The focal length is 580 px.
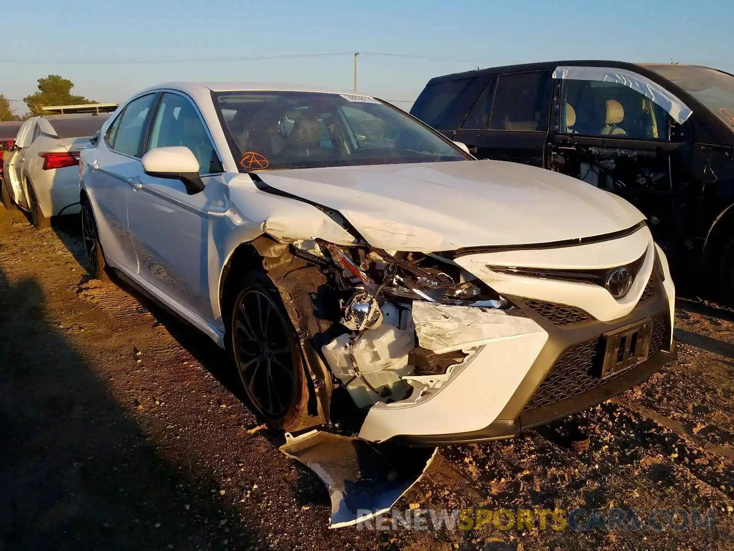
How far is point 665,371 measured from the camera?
336 cm

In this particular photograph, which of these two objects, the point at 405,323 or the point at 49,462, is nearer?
the point at 405,323

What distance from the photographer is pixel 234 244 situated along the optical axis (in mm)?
2680

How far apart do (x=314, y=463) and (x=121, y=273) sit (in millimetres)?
2941

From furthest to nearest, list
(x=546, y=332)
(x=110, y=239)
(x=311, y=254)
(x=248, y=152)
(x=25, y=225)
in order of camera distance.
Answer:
(x=25, y=225) > (x=110, y=239) > (x=248, y=152) > (x=311, y=254) > (x=546, y=332)

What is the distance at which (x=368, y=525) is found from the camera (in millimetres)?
2197

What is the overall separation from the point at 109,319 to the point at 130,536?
2592 mm

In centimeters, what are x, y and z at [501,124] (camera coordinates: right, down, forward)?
(134, -151, 578)

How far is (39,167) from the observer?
23.9 feet

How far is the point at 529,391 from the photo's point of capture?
2109 millimetres

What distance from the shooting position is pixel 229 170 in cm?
286

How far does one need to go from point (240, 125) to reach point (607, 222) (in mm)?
1940

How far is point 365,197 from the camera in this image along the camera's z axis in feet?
7.97

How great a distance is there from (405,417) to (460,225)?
2.45ft

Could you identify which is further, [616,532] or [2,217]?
[2,217]

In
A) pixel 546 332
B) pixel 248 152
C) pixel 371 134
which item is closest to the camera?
pixel 546 332

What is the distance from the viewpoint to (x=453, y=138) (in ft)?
20.1

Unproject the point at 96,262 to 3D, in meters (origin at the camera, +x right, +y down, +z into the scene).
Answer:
(-2.39, -0.11, 5.10)

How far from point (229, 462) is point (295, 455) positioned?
0.37 meters

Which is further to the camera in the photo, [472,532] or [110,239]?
[110,239]

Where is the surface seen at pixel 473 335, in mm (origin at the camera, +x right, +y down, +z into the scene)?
(371, 210, 2006)

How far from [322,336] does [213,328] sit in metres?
0.98

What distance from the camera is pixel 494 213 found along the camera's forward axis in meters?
2.33
